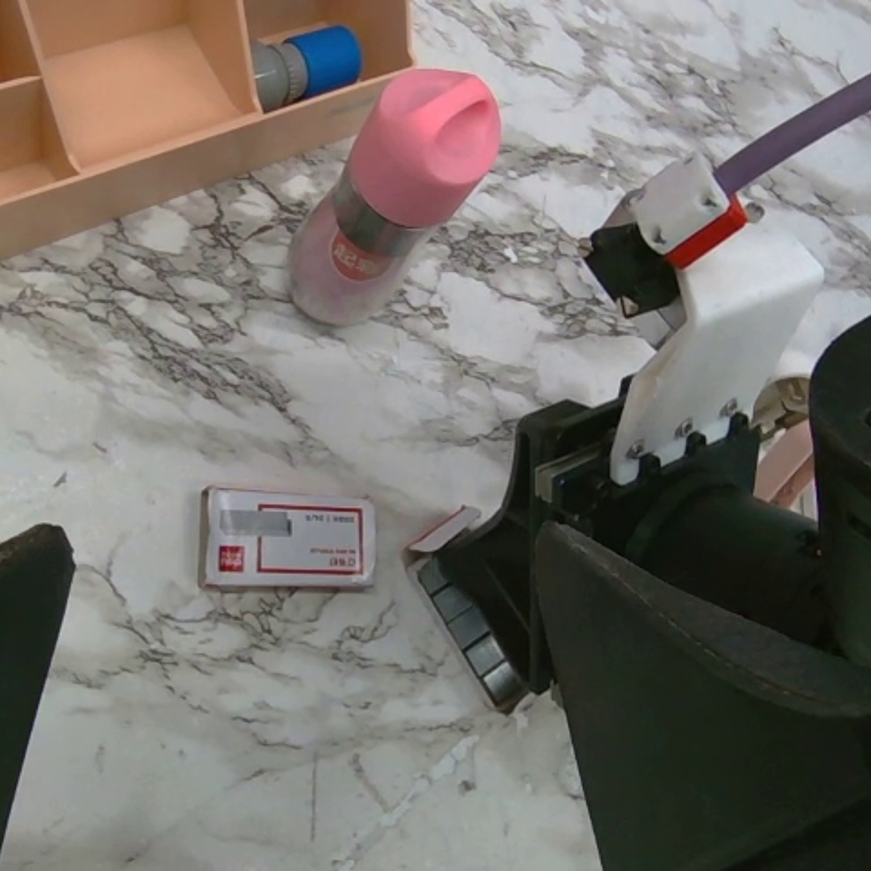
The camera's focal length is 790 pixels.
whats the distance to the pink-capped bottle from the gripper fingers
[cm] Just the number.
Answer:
14.2
